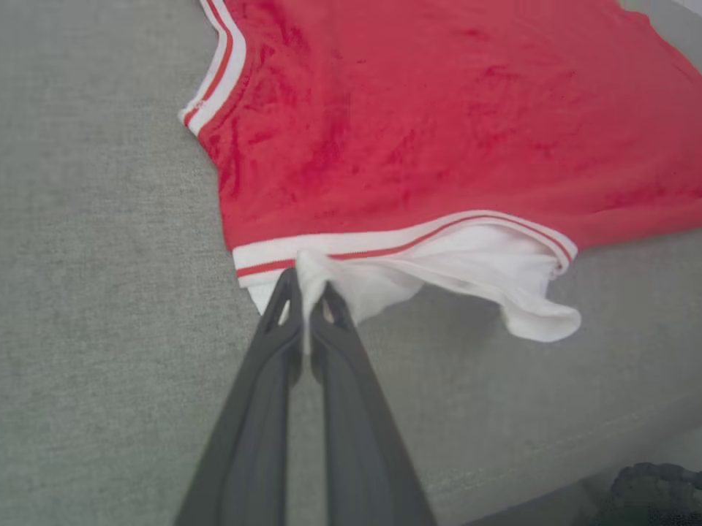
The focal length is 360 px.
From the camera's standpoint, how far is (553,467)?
17.3cm

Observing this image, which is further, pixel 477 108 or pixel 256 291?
pixel 477 108

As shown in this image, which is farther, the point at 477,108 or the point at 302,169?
the point at 477,108

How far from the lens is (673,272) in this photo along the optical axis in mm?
224

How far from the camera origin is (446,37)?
0.264 metres

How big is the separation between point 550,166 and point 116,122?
25.2cm

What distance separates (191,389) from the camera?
0.448 feet

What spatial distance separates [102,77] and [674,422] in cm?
36.4

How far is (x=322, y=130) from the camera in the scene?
0.190 m

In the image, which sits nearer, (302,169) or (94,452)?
(94,452)

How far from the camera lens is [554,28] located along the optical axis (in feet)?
1.005

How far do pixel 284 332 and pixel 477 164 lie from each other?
17.8cm

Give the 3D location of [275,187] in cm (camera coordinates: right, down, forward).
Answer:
(-3.7, -3.7, 17.2)

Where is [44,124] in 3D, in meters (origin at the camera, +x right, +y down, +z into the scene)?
(-0.154, -0.070, 0.161)

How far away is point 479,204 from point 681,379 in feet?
0.470

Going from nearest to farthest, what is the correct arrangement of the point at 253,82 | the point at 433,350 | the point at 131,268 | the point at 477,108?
the point at 131,268
the point at 433,350
the point at 253,82
the point at 477,108

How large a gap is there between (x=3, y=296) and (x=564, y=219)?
0.275m

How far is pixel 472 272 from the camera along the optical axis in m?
0.161

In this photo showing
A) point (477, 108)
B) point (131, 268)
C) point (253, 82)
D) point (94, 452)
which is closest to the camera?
point (94, 452)

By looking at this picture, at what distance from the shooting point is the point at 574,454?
17.6cm

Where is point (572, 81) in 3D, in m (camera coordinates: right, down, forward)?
(0.167, -0.137, 0.273)

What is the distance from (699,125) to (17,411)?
1.540ft

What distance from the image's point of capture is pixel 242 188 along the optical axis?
0.555ft
